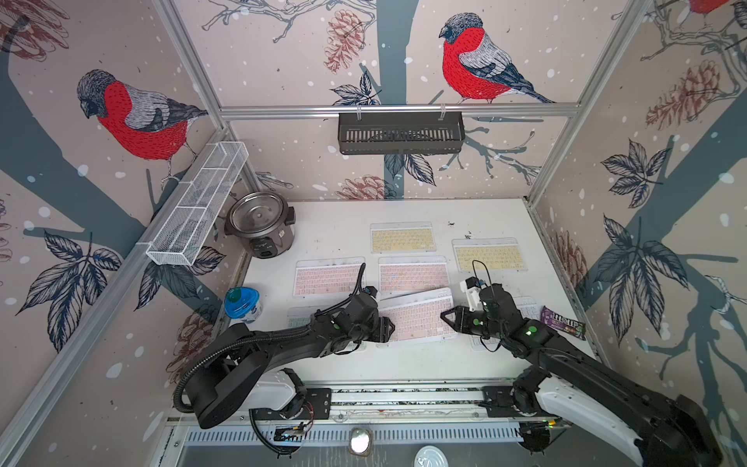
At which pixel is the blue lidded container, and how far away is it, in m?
(240, 302), 0.839 m
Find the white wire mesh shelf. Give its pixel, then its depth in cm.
(221, 162), 92.6 cm
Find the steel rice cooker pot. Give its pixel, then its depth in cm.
(267, 228), 91.8 cm
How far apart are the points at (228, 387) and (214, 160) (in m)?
0.717
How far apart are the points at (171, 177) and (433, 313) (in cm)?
82.4
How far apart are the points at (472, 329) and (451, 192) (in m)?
0.685
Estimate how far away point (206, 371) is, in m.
0.442
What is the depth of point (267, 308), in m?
0.931
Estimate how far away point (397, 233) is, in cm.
111.5
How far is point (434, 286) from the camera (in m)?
0.966
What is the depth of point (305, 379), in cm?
78.9
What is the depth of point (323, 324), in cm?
63.2
